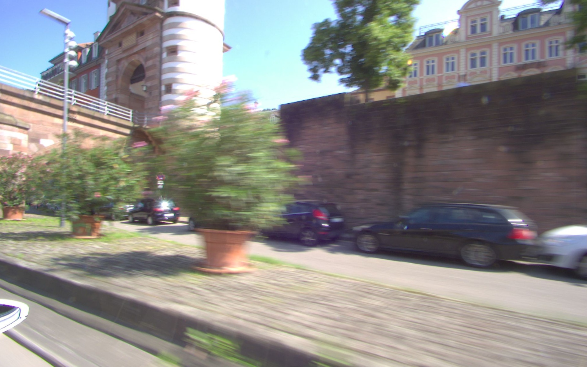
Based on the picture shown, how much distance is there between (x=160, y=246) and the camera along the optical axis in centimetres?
688

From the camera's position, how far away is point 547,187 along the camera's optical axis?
28.3ft

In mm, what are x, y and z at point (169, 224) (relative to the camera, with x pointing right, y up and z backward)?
(-7233, -1965, -17414)

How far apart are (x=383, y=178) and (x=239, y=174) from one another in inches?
332

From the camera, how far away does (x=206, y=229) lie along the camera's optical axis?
4709 millimetres

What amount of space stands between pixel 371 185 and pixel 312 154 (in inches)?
119

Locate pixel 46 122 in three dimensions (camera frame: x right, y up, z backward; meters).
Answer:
(-14.71, 3.81, -17.82)

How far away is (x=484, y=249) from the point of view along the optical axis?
6.71 m

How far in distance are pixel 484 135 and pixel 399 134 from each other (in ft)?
8.73

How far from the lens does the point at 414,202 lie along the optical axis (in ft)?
35.1

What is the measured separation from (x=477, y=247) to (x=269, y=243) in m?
6.29

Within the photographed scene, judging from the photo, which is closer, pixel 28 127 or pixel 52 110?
pixel 28 127

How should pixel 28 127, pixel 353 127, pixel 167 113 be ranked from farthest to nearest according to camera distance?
pixel 28 127
pixel 353 127
pixel 167 113

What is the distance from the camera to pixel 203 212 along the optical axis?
4.43 m

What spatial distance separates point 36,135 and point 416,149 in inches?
808

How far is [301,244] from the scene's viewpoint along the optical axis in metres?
10.3

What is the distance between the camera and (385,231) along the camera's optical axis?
8192 millimetres

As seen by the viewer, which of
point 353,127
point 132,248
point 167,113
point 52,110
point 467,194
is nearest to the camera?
point 167,113

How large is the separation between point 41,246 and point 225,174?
4991 mm

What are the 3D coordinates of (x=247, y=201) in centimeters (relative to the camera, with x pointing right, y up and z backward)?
(-67, -17, -432)

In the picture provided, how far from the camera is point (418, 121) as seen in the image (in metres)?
10.7

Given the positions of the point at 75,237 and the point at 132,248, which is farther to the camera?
the point at 75,237

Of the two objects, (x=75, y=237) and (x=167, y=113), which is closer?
(x=167, y=113)
